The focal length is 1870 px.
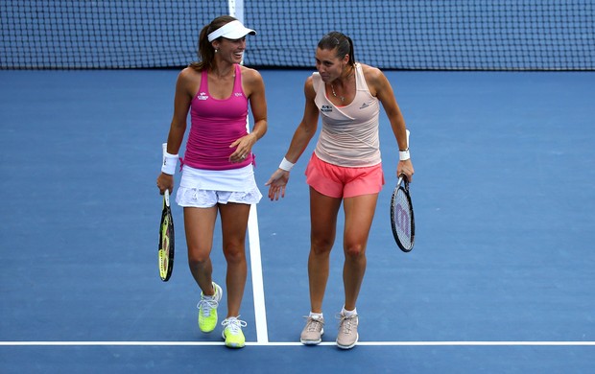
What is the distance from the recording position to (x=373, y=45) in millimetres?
26375

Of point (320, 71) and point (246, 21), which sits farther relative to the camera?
point (246, 21)

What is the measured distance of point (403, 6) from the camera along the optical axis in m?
29.6

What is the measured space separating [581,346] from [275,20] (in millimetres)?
16901

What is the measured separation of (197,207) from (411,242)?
4.30 ft

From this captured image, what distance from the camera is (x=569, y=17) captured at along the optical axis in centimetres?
2837

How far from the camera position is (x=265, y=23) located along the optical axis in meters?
27.4

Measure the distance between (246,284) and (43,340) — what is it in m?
2.10

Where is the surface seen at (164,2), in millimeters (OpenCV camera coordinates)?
(-2103, -2924, 29531)

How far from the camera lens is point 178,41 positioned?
88.0 feet

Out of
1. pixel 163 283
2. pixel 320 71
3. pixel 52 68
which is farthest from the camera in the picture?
pixel 52 68

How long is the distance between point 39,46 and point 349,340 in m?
15.8

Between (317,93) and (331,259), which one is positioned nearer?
(317,93)

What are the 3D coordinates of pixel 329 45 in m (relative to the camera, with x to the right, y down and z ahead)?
(0.18, -0.78, 10.30)

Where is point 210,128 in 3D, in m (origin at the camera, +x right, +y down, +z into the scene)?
(-0.50, -0.34, 10.70)

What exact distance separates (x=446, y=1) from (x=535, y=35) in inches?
124

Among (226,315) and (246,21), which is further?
(246,21)

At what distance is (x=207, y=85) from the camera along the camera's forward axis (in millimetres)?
10562

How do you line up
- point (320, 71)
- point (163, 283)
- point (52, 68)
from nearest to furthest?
point (320, 71)
point (163, 283)
point (52, 68)

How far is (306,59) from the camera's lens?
25.7 meters

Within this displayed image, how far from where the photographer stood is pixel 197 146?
1083cm

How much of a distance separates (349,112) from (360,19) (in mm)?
17787

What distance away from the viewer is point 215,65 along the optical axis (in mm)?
10664
